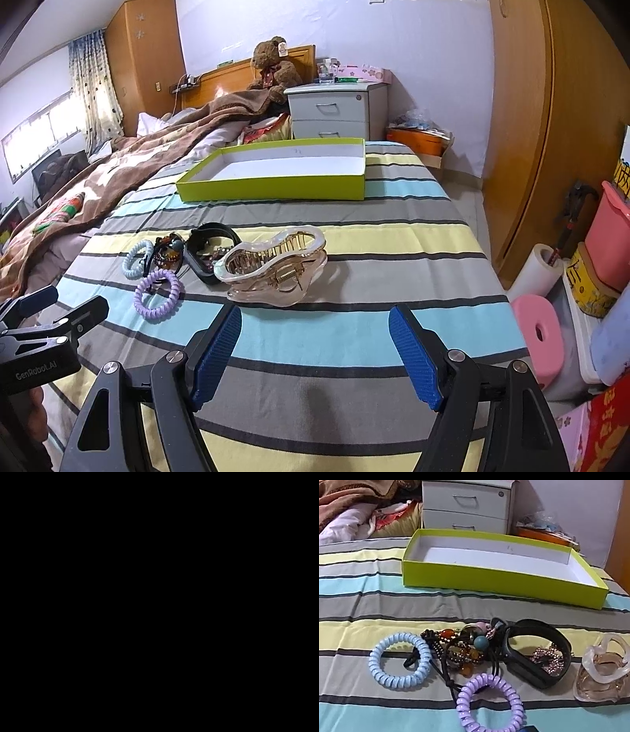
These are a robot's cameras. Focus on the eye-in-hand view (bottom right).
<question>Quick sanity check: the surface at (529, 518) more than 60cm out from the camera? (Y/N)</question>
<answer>Y</answer>
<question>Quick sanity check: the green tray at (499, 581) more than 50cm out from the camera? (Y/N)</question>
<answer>N</answer>
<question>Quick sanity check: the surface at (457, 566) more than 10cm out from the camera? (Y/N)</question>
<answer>Y</answer>
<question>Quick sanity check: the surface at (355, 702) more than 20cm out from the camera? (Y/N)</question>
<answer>N</answer>
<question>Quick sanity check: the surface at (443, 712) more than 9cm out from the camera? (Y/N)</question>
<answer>Y</answer>
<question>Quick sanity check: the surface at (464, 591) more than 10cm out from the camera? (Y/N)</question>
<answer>Y</answer>
